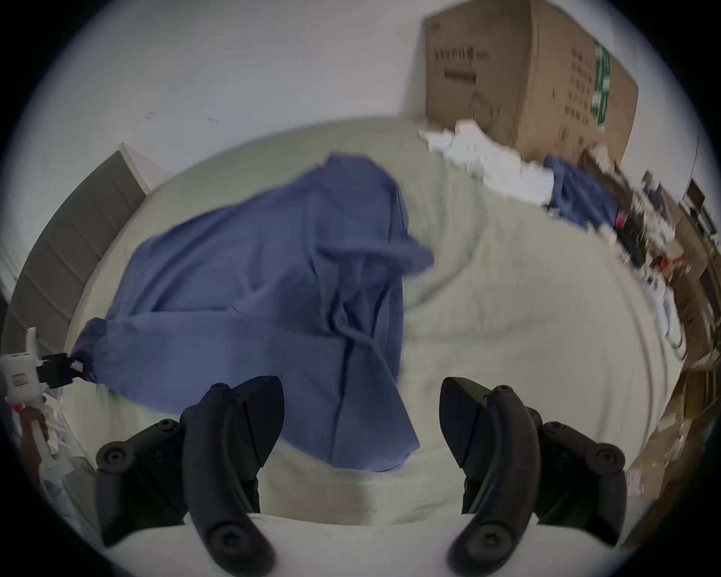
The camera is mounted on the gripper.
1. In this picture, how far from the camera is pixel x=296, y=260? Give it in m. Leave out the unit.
0.236
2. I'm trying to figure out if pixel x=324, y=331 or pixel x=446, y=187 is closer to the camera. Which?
pixel x=324, y=331
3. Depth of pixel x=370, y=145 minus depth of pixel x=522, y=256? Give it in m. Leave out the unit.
0.227
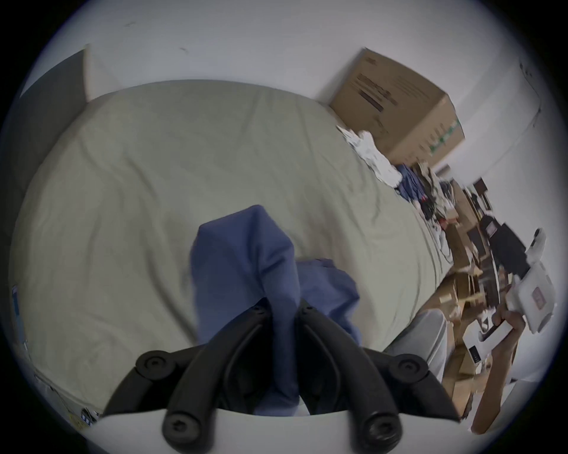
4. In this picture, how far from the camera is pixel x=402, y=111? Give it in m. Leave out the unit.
0.500
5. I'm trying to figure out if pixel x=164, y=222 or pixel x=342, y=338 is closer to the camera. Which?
pixel x=342, y=338
